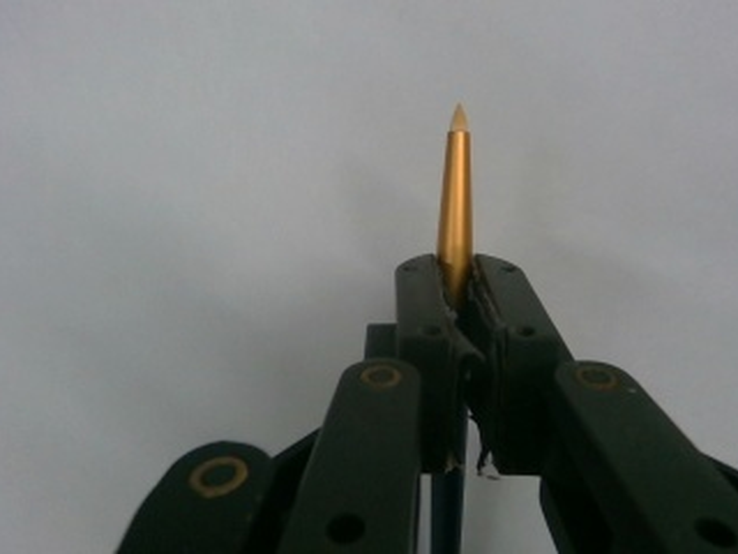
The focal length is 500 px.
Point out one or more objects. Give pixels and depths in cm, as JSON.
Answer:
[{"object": "white bench", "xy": [151, 174], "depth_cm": 14.8}]

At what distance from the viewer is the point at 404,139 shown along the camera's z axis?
140mm

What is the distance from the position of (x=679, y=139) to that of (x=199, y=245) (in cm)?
13.7

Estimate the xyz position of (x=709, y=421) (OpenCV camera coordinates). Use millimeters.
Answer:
(89, 38, 124)

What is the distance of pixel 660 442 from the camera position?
56mm

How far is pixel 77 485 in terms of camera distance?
14.2 cm

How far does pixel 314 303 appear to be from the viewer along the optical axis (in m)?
0.14

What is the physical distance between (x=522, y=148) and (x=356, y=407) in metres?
0.10

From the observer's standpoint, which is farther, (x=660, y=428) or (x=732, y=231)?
(x=732, y=231)

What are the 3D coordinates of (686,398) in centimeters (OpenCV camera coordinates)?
(8.4, 3.2, 12.5)

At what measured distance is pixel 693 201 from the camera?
0.13 metres

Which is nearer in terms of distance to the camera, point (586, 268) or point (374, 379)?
point (374, 379)

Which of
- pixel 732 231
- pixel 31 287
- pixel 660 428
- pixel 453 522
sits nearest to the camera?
pixel 660 428

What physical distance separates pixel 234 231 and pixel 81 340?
52mm

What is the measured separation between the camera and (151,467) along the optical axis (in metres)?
0.14

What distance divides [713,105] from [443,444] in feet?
0.41

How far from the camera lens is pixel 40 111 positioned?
0.15 metres

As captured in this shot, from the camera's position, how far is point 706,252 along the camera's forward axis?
0.13m
